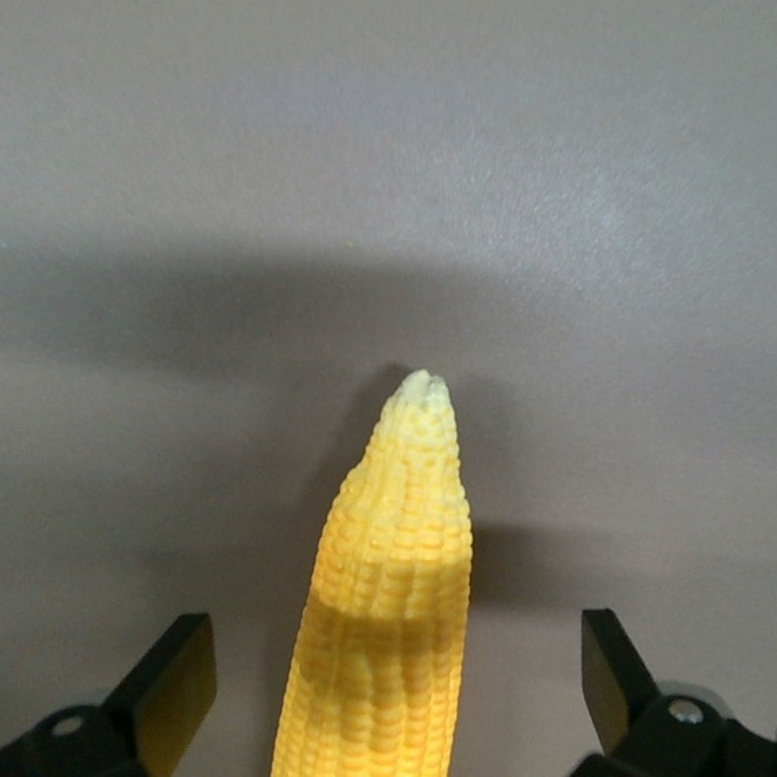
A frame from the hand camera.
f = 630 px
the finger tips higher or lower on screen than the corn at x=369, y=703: higher
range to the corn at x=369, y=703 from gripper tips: 0.022 metres
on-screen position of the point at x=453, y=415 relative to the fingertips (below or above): above
